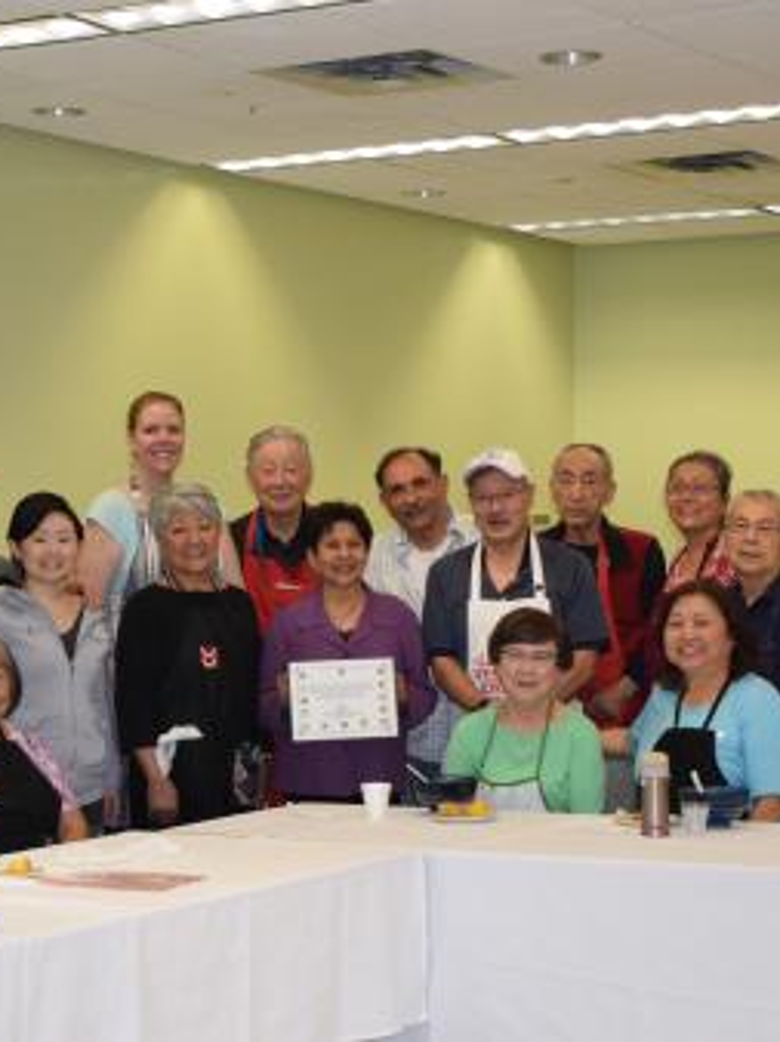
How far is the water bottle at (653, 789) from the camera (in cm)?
479.7
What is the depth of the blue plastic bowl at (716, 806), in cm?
487.5
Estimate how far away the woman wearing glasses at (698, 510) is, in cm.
648.8
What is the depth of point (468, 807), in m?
5.066
